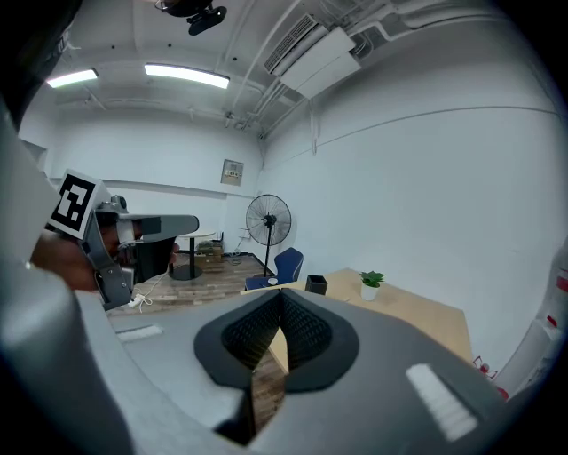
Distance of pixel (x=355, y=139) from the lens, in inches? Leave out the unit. 45.5
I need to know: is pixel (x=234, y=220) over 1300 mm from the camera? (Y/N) Y
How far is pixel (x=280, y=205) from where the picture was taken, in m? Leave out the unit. 2.205
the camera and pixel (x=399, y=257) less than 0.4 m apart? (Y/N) N
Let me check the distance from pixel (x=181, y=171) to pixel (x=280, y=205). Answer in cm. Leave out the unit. 221.2
